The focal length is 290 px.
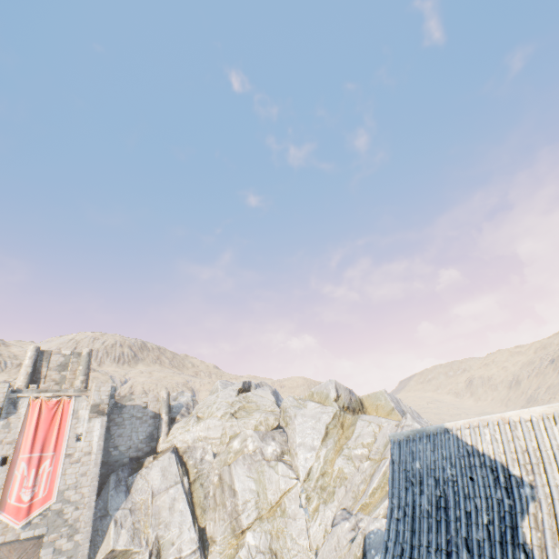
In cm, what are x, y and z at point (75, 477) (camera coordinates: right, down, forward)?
(-1681, 1660, 2397)

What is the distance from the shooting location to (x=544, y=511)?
446 cm

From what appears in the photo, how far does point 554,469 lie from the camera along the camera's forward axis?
15.6 ft

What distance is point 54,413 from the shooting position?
82.2 feet

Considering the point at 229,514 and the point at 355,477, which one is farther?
the point at 229,514

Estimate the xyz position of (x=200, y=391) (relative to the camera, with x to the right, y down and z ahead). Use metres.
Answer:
(-18.53, 26.89, 68.18)

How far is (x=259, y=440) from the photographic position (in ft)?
92.8

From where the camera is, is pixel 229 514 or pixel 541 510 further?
pixel 229 514

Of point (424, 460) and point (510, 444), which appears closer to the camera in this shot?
point (510, 444)

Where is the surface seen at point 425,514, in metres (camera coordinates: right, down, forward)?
(2.87, 4.65, 5.62)

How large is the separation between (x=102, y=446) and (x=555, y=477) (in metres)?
31.7

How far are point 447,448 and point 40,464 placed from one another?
30.3m

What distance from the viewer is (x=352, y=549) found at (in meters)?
17.1

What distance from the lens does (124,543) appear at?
23.3 m

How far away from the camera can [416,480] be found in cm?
624

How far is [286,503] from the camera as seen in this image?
2311 centimetres

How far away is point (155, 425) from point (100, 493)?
6.94 metres

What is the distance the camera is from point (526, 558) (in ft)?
14.0

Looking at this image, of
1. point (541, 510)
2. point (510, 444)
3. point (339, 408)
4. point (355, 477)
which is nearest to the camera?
point (541, 510)

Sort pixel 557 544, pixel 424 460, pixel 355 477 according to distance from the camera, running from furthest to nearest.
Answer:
pixel 355 477 → pixel 424 460 → pixel 557 544

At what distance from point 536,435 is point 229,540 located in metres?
27.3

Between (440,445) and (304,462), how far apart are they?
22.2 metres

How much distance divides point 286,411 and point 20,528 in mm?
22330
